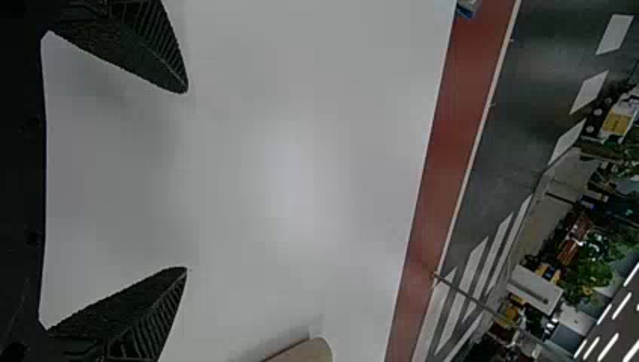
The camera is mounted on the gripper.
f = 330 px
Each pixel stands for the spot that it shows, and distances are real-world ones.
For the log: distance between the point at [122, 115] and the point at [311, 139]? 152 mm.
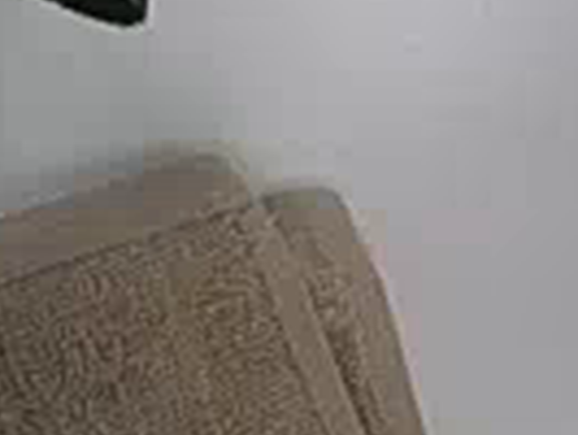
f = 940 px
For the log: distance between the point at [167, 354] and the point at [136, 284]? 17 mm.
